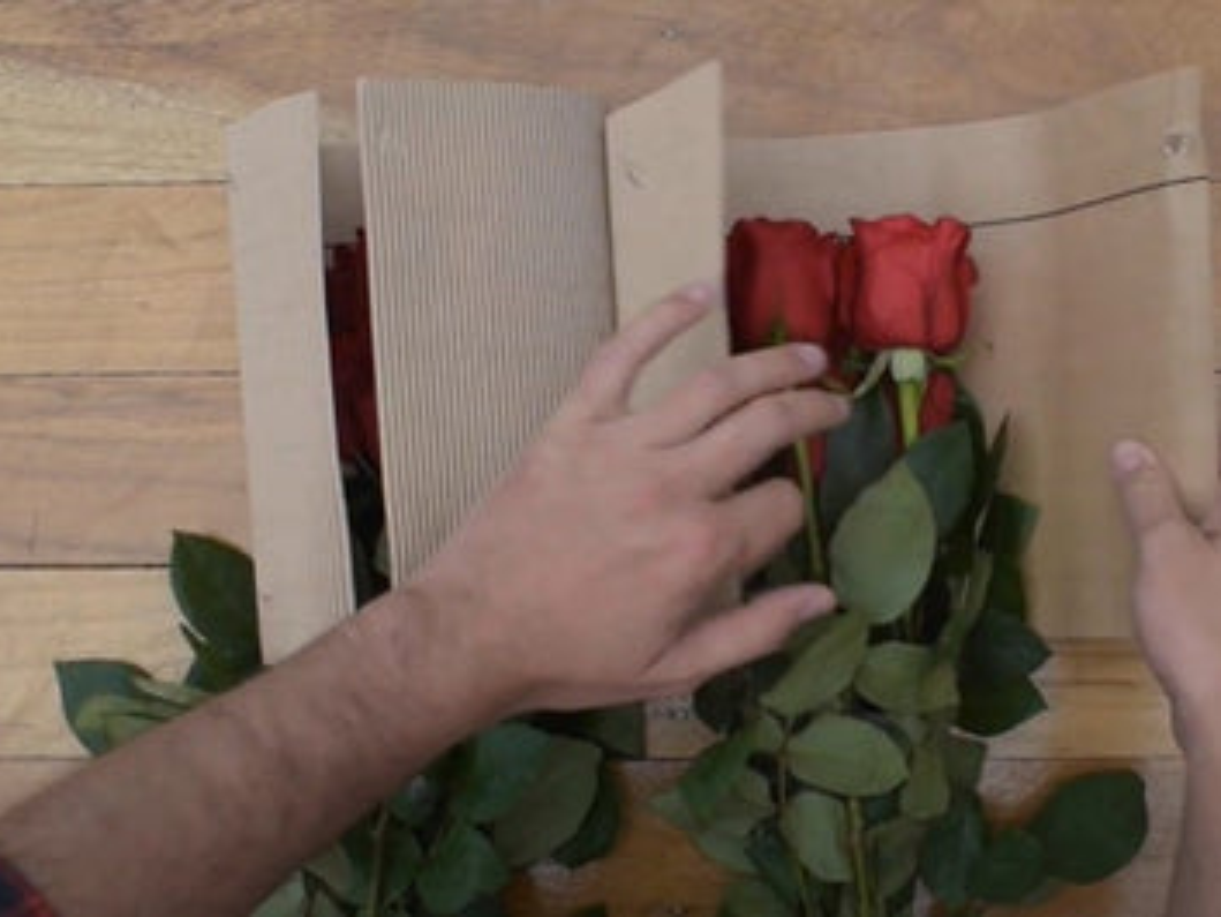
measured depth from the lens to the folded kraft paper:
958 millimetres
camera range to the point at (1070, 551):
1040 millimetres
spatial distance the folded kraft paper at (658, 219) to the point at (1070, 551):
255 millimetres
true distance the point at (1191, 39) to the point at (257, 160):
491 millimetres
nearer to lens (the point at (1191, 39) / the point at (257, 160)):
The point at (257, 160)
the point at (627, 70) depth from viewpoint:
1163 millimetres
